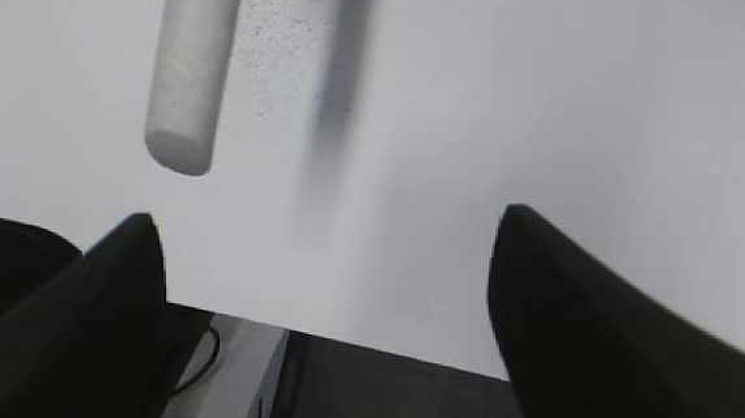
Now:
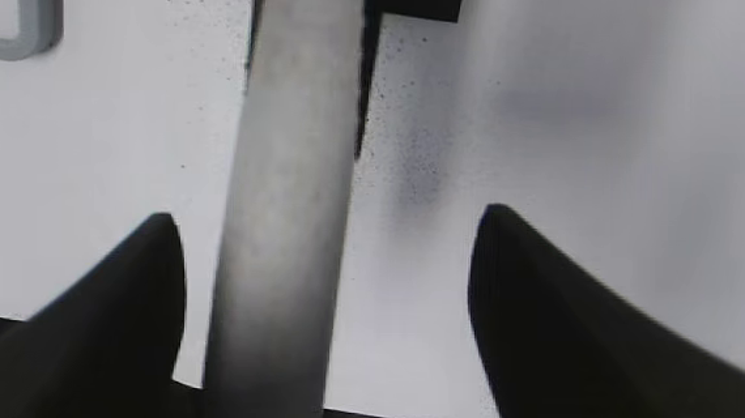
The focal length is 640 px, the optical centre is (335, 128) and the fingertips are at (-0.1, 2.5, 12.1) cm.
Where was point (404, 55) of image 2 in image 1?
out of view
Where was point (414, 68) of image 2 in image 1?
[333, 9]
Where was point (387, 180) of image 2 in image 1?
[310, 99]
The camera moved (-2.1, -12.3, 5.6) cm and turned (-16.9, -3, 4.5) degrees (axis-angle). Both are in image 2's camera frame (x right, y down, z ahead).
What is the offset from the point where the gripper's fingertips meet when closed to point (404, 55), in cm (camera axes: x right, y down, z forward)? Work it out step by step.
In image 1: out of view, so can't triangulate
Depth ≈ 21.8 cm
Right of the camera = (x - centre x) · depth / focal length = (404 - 335) · 21.8 / 640 = 2.4 cm
Down from the camera = (y - centre y) · depth / focal length = (55 - 128) · 21.8 / 640 = -2.5 cm
Offset = (right, down, depth) - fingertips = (2.4, -2.5, 21.8) - (-0.1, 2.5, 12.1) = (2.5, -5.0, 9.7) cm
Would closing now pinch that exact spot? no
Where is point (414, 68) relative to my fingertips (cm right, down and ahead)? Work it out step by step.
In image 1: (333, 9)
Lens distortion: small
Without the rotation = (333, 9) rotated by (16.9, 3, -4.5) degrees = (350, -205)
Disparity in y = -205 - 68 = -273 px
Pixels from centre = -205 - 128 = -333 px
Depth = (focal length · move down - pixels from centre · move ahead) / disparity = (640 · (-12.3) - (-333) · 5.6) / (-273) = (-7872 - (-1864.8)) / (-273) = -6007.2 / (-273) = 22.0 cm
Right of the camera = (x - centre x) · depth / focal length = (414 - 335) · 22.0 / 640 = 2.7 cm
Down from the camera = (y - centre y) · depth / focal length = (68 - 128) · 22.0 / 640 = -2.1 cm
Offset = (right, down, depth) - fingertips = (2.7, -2.1, 22.0) - (-0.1, 2.5, 12.1) = (2.8, -4.6, 9.9) cm
Would closing now pinch that exact spot? no
